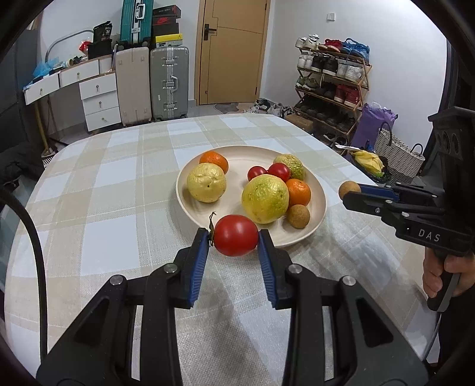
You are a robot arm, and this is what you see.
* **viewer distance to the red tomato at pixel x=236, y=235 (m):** 0.11
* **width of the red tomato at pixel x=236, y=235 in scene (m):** 0.03
